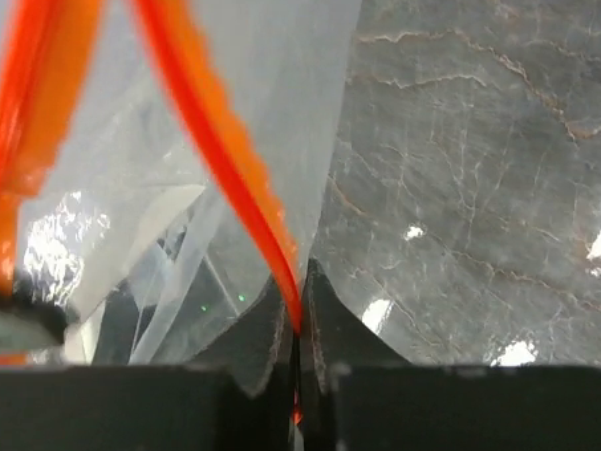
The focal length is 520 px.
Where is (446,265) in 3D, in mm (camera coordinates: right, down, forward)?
(68, 19, 242)

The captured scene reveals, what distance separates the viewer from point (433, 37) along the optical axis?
0.222m

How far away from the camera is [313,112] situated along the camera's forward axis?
1.009 feet

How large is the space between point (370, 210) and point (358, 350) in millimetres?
204

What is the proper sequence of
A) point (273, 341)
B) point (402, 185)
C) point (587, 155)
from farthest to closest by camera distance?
point (402, 185), point (587, 155), point (273, 341)

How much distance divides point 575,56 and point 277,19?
18.8 centimetres

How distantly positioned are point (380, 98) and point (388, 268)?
0.294 feet

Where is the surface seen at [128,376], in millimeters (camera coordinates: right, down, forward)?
(-11, 10, 35)

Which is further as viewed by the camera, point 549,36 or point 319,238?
point 319,238

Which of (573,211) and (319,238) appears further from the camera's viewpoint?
(319,238)

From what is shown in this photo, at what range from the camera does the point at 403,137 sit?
0.249 metres

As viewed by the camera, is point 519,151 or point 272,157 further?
point 272,157

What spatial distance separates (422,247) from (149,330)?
284 mm

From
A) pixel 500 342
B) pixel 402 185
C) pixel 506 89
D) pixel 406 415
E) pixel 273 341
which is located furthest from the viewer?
pixel 402 185

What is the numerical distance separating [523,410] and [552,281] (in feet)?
0.599

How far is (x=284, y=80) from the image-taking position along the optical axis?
1.044 ft

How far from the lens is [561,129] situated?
7.13 inches

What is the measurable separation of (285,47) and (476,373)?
30.1 centimetres

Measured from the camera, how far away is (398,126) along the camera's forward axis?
0.252 meters

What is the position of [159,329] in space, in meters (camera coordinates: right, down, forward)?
(-0.121, 0.090, 0.454)

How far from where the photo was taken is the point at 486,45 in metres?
0.200

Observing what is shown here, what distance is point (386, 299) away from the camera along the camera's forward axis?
285 millimetres

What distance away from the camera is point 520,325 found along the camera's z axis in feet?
0.698
